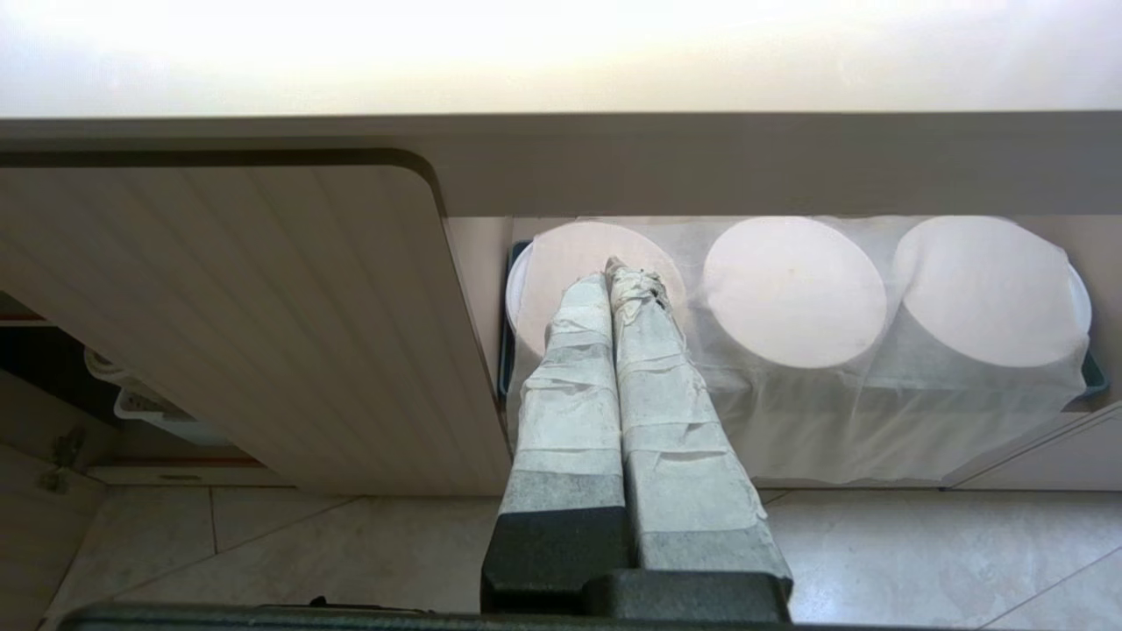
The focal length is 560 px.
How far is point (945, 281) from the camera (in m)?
0.76
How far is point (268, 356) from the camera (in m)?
0.57
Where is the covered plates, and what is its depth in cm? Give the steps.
Pixel: (793, 294)
Edges: (702, 283), (887, 300)
Size in pixels = sqrt((887 - 702)**2 + (300 - 283)**2) = 186 px
Real size ~ 24.7 cm
Distance from the camera = focal length * real size / size in pixels = 560 * 24.7 / 186 = 74.4 cm
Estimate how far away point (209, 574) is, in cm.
103.4
